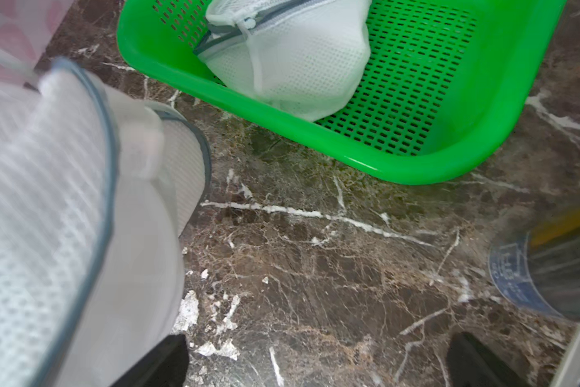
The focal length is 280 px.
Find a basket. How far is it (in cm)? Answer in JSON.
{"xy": [467, 3], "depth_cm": 29.6}
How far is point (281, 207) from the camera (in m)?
0.298
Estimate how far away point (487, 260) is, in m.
0.238
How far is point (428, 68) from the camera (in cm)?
29.1
